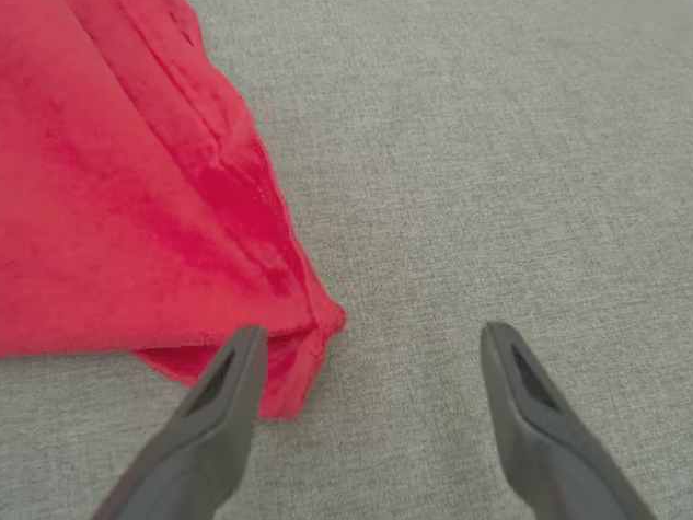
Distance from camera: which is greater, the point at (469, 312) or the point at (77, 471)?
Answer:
The point at (469, 312)
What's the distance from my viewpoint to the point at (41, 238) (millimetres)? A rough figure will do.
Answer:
160 mm
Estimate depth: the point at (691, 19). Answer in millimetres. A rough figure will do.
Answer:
309 mm
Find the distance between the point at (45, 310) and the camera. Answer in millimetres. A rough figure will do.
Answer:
151 mm
